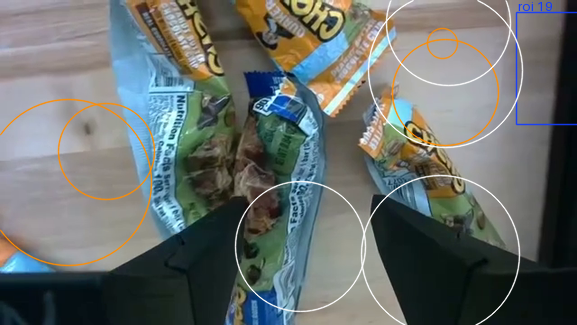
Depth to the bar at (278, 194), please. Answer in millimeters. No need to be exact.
Its depth is about 110 millimeters.
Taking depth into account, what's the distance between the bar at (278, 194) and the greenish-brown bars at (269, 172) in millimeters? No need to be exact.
That's roughly 9 millimeters.
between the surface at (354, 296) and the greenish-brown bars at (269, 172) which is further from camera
The farther one is the surface at (354, 296).
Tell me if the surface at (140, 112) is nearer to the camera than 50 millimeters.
no
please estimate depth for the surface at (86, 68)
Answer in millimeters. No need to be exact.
About 116 millimeters.
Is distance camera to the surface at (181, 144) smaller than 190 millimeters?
yes
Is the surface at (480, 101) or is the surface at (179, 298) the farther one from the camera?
The farther one is the surface at (480, 101).
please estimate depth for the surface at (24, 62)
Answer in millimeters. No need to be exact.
About 115 millimeters.
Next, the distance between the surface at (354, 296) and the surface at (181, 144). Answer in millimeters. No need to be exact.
Straight line: 113 millimeters.
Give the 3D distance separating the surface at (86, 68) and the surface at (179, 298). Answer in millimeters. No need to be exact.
Estimated: 106 millimeters.
